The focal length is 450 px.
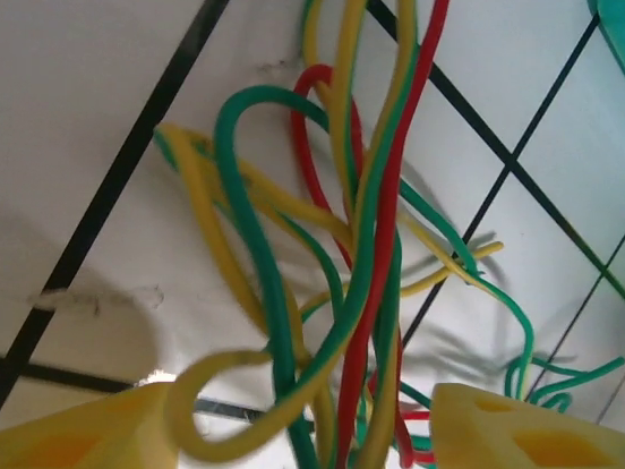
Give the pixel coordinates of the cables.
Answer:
(375, 262)

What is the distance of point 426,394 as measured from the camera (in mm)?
159

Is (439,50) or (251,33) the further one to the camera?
(439,50)

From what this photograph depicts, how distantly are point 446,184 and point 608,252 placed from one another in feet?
0.384

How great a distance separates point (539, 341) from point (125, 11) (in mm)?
192

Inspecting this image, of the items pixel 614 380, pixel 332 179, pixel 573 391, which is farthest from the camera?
pixel 614 380

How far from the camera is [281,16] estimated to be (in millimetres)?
88

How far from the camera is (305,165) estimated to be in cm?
9.9

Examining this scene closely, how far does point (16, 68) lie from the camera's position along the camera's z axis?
2.69 inches

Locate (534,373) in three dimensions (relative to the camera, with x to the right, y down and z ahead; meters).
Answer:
(0.099, 0.062, 0.199)

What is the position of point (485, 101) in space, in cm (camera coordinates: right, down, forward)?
(4.8, -3.7, 12.6)

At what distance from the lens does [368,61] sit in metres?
0.102

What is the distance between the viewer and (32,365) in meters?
0.084

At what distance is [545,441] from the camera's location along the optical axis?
7.2cm

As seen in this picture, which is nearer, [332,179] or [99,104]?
[99,104]

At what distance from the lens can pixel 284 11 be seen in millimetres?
88

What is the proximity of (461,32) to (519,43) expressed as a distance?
0.93 inches

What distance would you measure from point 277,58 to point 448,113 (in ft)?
0.173
